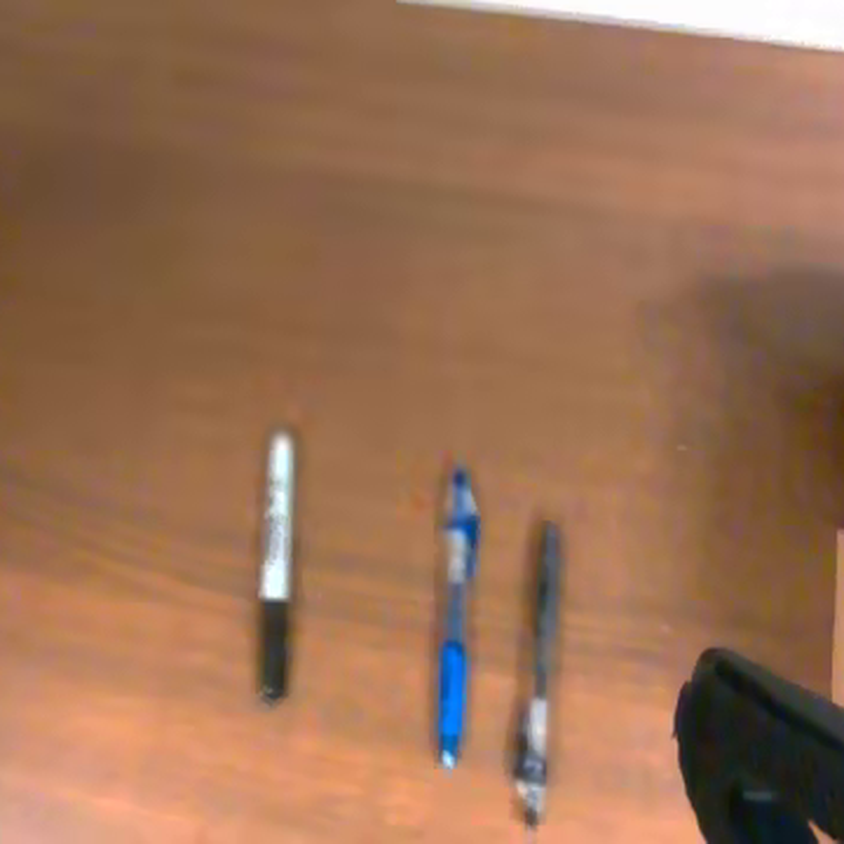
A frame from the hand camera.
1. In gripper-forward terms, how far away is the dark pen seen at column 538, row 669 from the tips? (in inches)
Roughly 8.1 inches.
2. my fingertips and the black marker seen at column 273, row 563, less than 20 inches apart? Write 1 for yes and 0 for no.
1
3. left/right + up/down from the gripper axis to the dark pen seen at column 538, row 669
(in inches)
Right 4.0 inches, then down 7.7 inches.
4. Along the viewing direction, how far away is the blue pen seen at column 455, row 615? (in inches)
Roughly 14.8 inches.
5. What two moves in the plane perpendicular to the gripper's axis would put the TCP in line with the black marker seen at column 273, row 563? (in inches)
Left 1.0 inches, then down 6.4 inches.
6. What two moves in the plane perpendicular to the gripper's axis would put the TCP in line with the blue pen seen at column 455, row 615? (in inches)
Right 2.5 inches, then down 7.0 inches.
